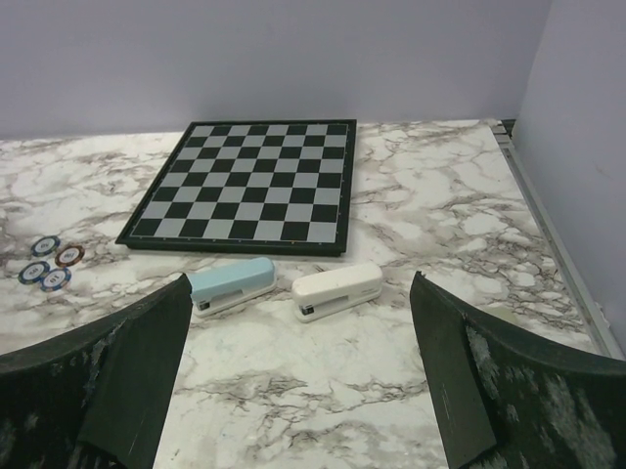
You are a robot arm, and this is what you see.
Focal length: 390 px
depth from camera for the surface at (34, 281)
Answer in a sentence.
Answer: The distance between the lens and the surface at (34, 281) is 51cm.
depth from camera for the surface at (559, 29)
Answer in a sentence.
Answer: The distance between the lens and the surface at (559, 29) is 55cm.
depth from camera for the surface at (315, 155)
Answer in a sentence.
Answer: The distance between the lens and the surface at (315, 155) is 62cm.
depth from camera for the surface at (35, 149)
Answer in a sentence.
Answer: The distance between the lens and the surface at (35, 149) is 76cm.
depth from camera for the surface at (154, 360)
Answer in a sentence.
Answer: The distance between the lens and the surface at (154, 360) is 11cm.
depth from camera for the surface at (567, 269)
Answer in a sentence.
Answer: The distance between the lens and the surface at (567, 269) is 47cm.
